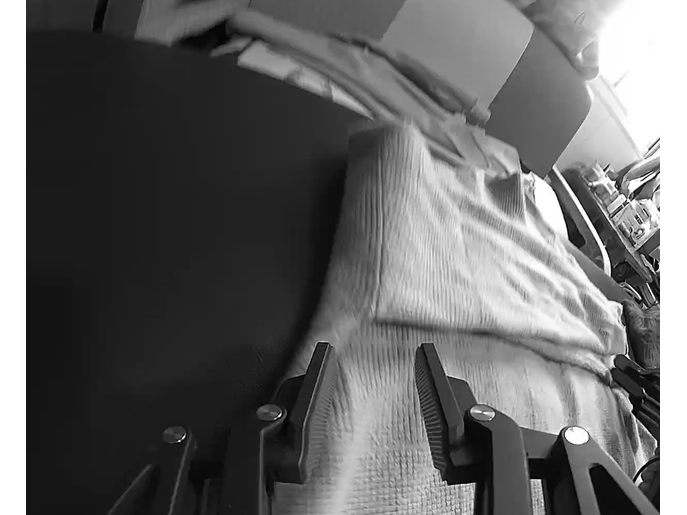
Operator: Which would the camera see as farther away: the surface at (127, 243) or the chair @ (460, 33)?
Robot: chair @ (460, 33)
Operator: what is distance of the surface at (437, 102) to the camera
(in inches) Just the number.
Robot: 28.4
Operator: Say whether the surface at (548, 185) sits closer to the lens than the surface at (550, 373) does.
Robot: No.
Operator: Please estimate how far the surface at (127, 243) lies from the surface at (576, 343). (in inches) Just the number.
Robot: 14.6
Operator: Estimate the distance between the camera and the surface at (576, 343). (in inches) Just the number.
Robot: 9.5
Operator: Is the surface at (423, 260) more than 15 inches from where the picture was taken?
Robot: No.
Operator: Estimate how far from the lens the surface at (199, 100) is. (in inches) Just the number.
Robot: 9.8
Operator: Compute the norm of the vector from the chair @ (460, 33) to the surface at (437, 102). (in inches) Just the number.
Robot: 9.6
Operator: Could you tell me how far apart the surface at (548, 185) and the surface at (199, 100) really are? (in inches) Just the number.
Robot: 41.7
